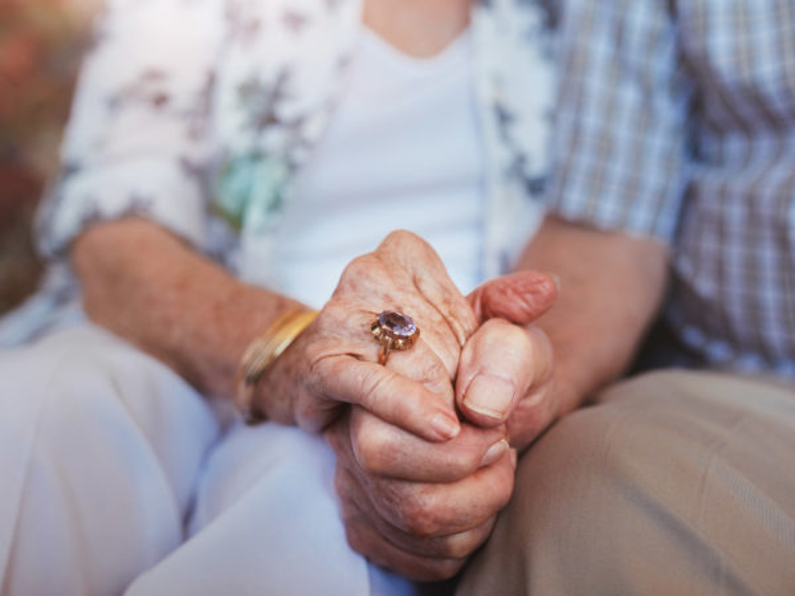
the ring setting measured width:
2.1 centimeters
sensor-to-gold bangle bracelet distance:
60.0 centimeters
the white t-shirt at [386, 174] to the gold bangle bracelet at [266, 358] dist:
15.4 centimeters
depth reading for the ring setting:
51.4 centimeters
